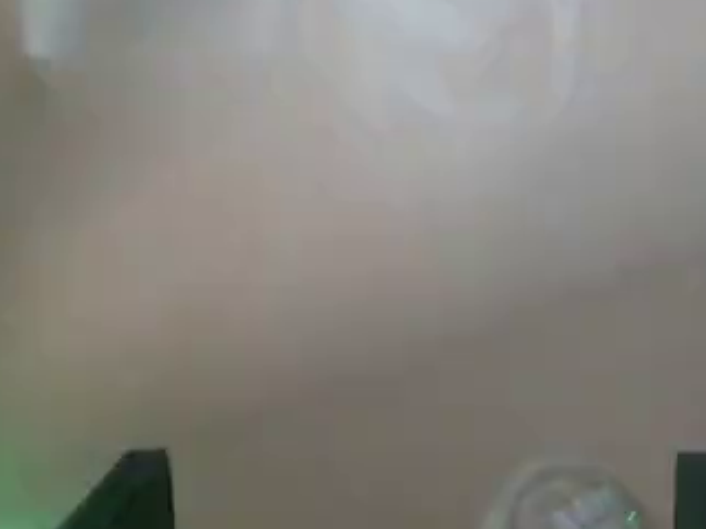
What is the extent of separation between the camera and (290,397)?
23.21 inches

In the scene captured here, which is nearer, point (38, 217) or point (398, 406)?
point (398, 406)

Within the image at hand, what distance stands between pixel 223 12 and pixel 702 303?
42.1 cm

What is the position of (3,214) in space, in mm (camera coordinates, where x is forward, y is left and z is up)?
(763, 290, 45)

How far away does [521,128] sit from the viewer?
521mm

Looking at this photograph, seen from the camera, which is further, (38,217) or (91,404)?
(38,217)

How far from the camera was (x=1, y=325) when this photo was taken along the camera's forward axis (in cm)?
74.5

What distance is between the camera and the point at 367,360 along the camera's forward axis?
0.562 meters

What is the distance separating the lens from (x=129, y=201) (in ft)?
2.262

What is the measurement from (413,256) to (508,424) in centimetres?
12.0

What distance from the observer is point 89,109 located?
2.381 feet

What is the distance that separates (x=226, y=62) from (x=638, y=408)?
15.50 inches

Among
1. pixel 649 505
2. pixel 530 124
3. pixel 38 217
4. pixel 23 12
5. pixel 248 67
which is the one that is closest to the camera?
pixel 649 505

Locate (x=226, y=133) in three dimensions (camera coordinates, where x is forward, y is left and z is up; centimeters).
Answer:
(64.7, 9.3, 9.8)

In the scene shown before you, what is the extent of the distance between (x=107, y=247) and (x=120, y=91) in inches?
5.01

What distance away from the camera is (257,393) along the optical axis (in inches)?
23.76

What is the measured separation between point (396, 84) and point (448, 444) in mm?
236

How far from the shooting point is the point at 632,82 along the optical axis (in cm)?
48.6

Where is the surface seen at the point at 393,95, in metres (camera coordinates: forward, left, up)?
(0.574, -0.028, 0.115)

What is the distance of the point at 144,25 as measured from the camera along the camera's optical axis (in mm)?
707

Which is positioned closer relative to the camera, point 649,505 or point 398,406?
point 649,505

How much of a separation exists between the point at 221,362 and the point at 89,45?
30.6 cm

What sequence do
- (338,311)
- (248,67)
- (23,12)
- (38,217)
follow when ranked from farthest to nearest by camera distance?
(23,12)
(38,217)
(248,67)
(338,311)
